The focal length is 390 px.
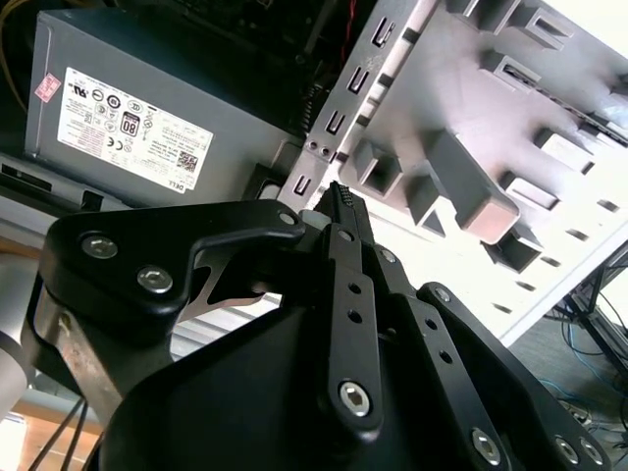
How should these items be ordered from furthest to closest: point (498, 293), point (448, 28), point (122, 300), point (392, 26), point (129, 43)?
point (498, 293), point (448, 28), point (129, 43), point (392, 26), point (122, 300)

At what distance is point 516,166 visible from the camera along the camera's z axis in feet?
1.198

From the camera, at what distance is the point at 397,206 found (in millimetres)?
396

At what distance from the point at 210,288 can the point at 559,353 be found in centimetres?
196.6

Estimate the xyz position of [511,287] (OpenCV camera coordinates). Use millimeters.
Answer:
(233, 65, 453)

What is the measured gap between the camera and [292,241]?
11.4cm

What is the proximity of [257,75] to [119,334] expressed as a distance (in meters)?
0.251

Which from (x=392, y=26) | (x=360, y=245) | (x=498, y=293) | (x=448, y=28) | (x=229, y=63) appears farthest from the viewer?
(x=498, y=293)

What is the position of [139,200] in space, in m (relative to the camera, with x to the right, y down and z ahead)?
(-0.102, -0.019, 0.229)

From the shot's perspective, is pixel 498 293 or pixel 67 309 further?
pixel 498 293

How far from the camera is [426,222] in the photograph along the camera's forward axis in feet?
1.209

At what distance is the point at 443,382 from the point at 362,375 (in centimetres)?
1.8

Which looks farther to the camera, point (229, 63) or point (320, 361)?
point (229, 63)

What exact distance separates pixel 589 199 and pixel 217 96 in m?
0.381

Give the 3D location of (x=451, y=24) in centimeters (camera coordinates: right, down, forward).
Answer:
(11.1, -16.6, 30.7)

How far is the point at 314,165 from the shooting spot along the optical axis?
0.653 feet

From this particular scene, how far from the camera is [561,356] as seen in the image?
5.472ft

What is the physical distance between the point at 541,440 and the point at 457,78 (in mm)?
313

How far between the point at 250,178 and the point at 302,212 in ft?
0.273

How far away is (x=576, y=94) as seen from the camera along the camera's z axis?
329 mm

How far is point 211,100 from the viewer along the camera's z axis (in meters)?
0.197

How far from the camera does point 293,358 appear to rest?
0.077 m

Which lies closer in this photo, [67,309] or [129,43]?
[67,309]
